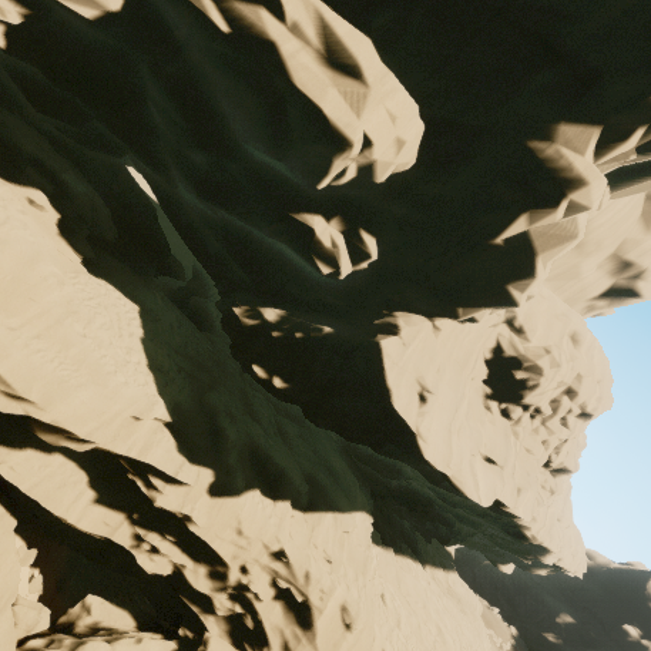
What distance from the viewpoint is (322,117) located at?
10.5m

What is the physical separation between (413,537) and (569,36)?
3319 centimetres

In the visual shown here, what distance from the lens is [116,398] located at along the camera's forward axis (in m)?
12.3

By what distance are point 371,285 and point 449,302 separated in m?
3.20

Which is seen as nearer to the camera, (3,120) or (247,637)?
(3,120)

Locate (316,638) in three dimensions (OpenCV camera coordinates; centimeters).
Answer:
(-35, 1033, 1497)

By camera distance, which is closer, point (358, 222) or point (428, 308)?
point (358, 222)

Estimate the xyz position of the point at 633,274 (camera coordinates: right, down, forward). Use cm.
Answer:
(1806, -303, 2898)

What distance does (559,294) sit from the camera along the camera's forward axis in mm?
28433

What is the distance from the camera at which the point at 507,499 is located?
16530 millimetres

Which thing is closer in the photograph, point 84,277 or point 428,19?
point 428,19

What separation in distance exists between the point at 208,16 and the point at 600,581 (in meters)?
83.5

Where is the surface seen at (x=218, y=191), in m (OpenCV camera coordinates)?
(-3.77, -4.64, 15.56)

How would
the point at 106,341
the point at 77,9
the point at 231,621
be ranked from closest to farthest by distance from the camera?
the point at 77,9
the point at 106,341
the point at 231,621

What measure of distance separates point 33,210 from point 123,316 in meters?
4.36

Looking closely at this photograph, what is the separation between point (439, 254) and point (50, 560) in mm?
17490

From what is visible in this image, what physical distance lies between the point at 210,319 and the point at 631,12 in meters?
40.1

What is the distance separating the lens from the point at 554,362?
20616 millimetres

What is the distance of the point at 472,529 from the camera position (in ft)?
91.8

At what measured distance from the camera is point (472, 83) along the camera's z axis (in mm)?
13101

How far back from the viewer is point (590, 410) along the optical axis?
69.3ft

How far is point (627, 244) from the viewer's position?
26.6m

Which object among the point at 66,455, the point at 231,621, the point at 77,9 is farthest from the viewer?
the point at 231,621
